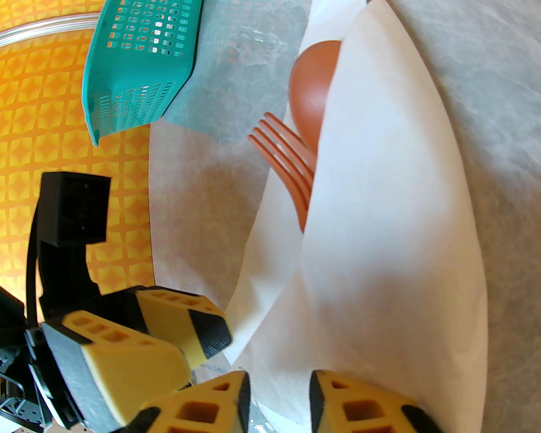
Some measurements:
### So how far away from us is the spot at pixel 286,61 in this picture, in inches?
4.4 in.

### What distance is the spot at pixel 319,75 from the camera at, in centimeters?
7.1 cm.

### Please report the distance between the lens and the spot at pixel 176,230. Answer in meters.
0.309 m.

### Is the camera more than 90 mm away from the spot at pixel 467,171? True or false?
False.

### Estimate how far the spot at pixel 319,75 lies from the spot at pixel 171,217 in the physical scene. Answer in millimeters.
295 mm.

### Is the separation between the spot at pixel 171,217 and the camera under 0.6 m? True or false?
True.

